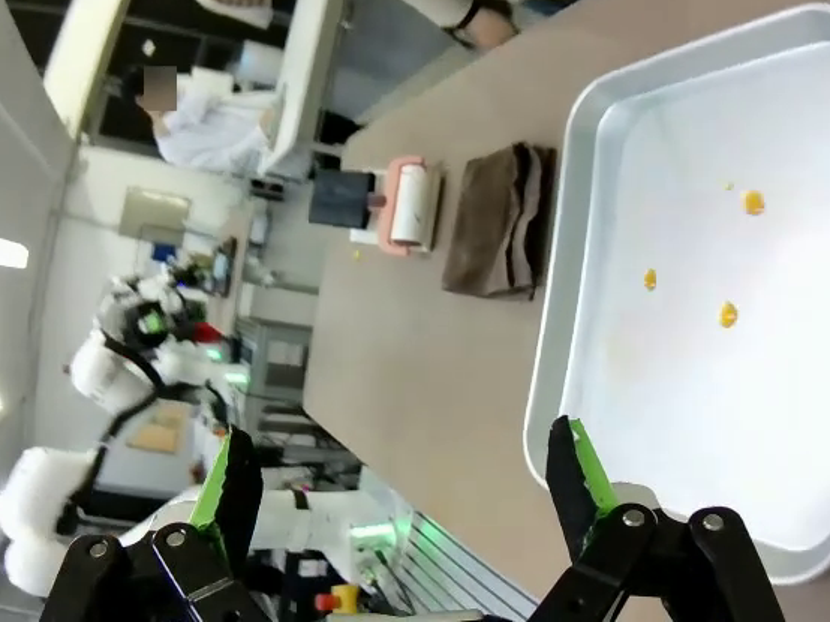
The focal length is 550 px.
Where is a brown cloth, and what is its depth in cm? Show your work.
Pixel: (495, 254)
Opposite edges: (488, 296), (512, 145)
Size in the image = sqrt((512 - 488)^2 + (296 - 145)^2) = 153 px
Physical size ≈ 16.6 cm
Distance = focal length * physical size / size in the image = 550 * 16.6 / 153 = 59.7 cm
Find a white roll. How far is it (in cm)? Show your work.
Pixel: (412, 191)
Opposite edges: (405, 241), (415, 166)
Size in the image = sqrt((415 - 405)^2 + (241 - 166)^2) = 76 px
Physical size ≈ 10.2 cm
Distance = focal length * physical size / size in the image = 550 * 10.2 / 76 = 73.8 cm
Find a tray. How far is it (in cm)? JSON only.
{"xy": [737, 415], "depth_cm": 29.6}
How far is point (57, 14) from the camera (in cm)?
489.9
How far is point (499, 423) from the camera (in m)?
0.533
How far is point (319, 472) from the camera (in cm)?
249.2
